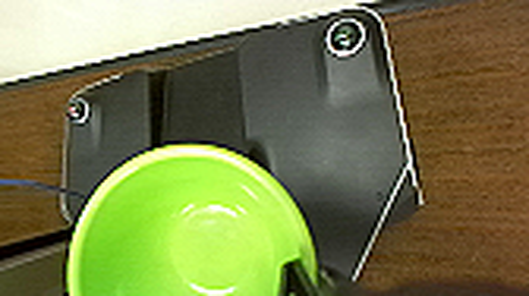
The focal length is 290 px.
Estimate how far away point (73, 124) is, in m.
0.607
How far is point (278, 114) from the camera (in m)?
0.443
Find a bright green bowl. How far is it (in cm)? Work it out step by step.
Position in the image: (190, 228)
Edges: (77, 220), (303, 220)
Apparent span = 303 - 77 = 226 px
True span ~ 12.4 cm
Depth = focal length * true span / apparent span = 290 * 12.4 / 226 = 15.9 cm
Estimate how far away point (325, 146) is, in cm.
41.2
